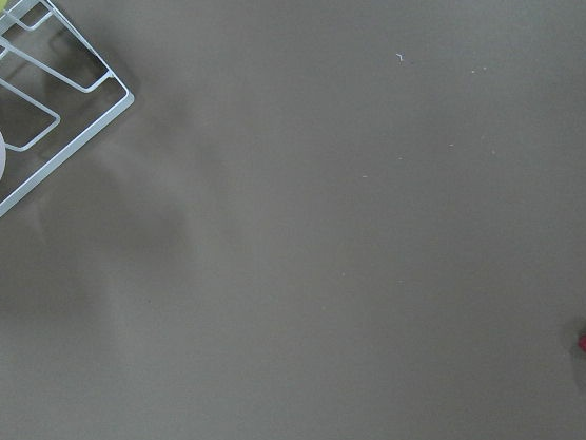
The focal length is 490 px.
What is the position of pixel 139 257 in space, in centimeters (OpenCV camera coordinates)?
(-12.6, 3.1, 40.2)

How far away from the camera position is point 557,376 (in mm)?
373

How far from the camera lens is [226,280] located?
15.59 inches

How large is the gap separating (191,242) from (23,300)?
148 millimetres

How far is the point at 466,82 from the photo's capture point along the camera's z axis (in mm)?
404

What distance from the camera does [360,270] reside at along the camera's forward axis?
39.1cm

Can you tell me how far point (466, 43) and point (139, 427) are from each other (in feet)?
1.340

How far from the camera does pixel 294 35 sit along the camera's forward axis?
41.7 centimetres

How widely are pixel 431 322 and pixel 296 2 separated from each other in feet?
0.948

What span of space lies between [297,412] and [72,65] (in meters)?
0.347

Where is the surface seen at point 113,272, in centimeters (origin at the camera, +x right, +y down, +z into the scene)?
(-14.8, 4.3, 40.2)

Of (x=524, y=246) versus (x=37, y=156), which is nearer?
(x=524, y=246)

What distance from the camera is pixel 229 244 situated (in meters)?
0.399

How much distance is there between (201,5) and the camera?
0.425 m

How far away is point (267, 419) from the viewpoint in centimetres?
38.1

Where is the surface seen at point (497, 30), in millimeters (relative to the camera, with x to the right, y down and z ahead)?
(171, -158, 408)

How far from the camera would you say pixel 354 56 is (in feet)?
1.352

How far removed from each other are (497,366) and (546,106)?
0.211 metres

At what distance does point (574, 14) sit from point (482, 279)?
0.769ft

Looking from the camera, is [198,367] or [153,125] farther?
[153,125]
